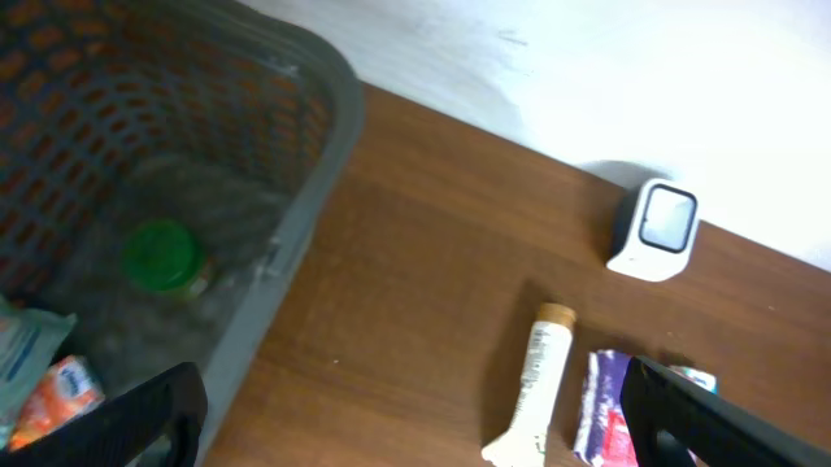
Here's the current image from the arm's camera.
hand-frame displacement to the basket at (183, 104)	23 cm to the left, 0 cm up, 37 cm forward
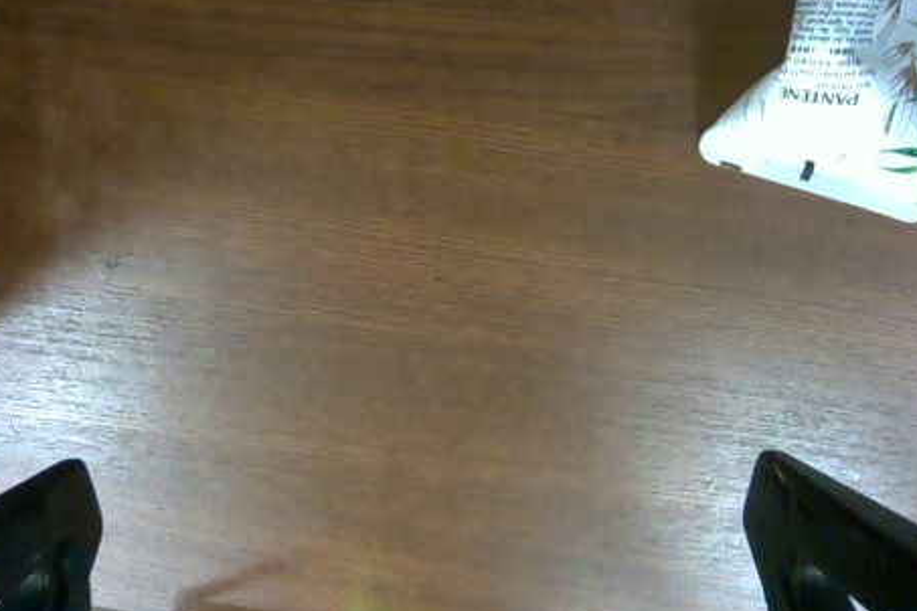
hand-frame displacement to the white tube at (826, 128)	13 cm to the right, 2 cm up, 13 cm forward
